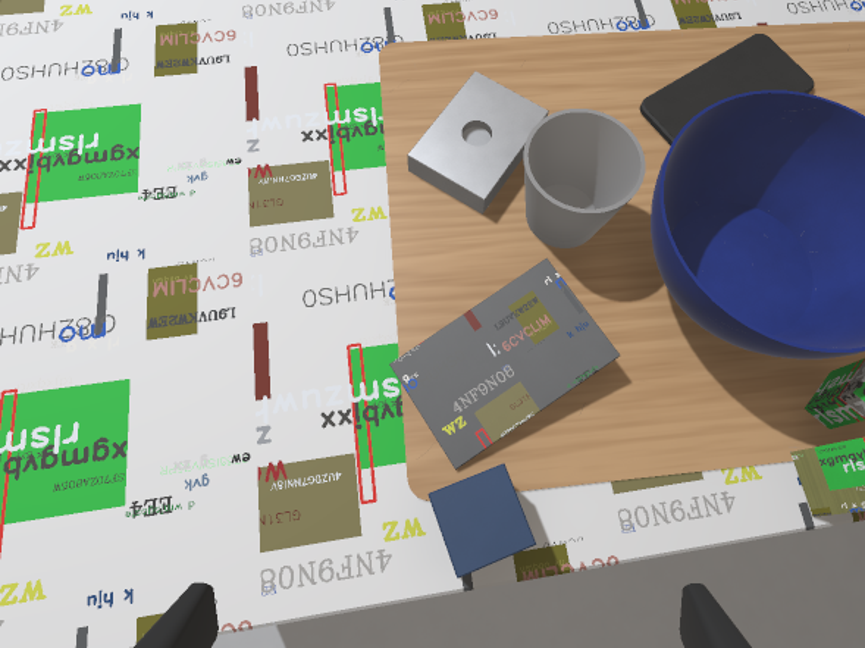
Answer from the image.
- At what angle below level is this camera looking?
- 72°.
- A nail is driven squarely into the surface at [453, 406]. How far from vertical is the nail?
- 11°.
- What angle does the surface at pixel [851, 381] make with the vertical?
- 0°.
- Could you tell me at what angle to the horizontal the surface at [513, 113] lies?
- 0°.
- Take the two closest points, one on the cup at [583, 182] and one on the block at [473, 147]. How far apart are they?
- 1.9 centimetres.
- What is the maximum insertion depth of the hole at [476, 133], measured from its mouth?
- 0.8 centimetres.
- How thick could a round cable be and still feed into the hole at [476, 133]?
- 2.3 centimetres.
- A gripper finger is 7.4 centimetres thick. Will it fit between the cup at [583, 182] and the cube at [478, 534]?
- Yes.
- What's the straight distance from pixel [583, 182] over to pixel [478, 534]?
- 26.2 centimetres.
